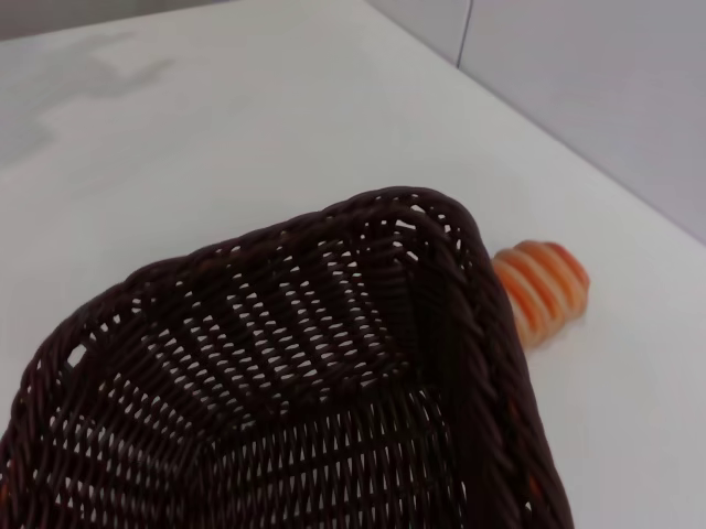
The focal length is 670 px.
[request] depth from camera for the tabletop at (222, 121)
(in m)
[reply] The depth is 0.565 metres.
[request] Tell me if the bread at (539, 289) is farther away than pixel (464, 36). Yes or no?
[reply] No.
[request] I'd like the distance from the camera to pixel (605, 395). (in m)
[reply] Roughly 0.405 metres from the viewpoint.
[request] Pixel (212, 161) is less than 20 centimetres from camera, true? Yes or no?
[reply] No.
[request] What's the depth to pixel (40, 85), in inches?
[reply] 22.5 inches.
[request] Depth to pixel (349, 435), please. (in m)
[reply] The camera is 0.354 metres from pixel (349, 435).
